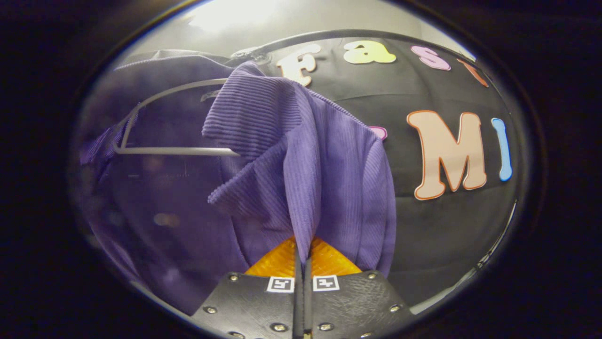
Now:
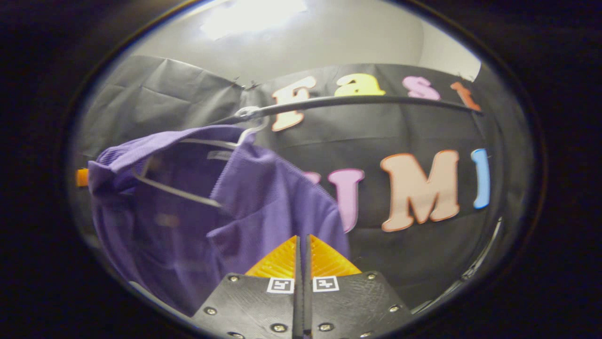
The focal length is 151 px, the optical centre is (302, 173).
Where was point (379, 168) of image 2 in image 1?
[405, 124]
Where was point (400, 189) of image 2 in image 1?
[430, 149]
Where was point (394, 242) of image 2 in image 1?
[427, 214]
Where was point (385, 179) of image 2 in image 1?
[413, 137]
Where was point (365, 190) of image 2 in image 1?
[391, 150]
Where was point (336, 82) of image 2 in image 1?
[343, 47]
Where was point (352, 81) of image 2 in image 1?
[360, 46]
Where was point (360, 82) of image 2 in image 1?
[368, 47]
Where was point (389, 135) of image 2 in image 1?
[408, 92]
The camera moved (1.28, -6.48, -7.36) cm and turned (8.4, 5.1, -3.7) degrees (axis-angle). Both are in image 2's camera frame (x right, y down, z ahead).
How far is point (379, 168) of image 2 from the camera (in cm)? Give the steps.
Same point in image 1: (405, 124)
Lens distortion: too large to triangulate
Depth ≈ 47.1 cm
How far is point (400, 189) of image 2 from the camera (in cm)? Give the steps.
Same point in image 1: (430, 149)
Lens distortion: too large to triangulate
Depth ≈ 42.5 cm
